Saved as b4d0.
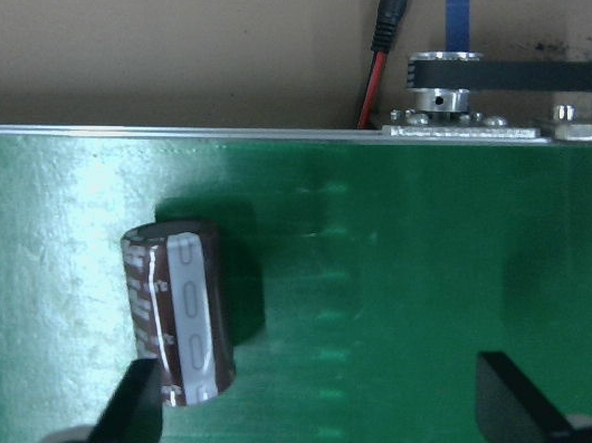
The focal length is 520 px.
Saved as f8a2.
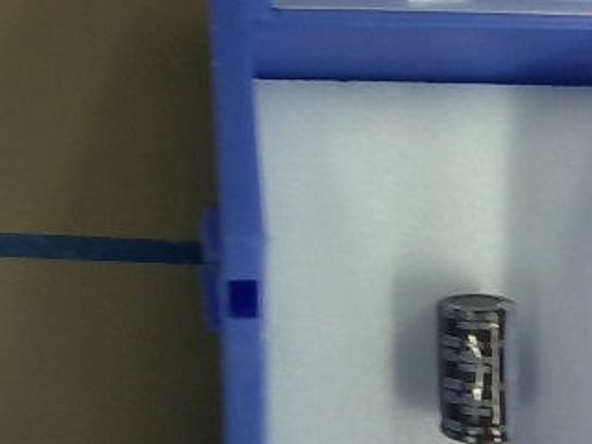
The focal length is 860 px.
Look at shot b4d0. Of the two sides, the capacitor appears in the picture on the left.
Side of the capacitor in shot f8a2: right.
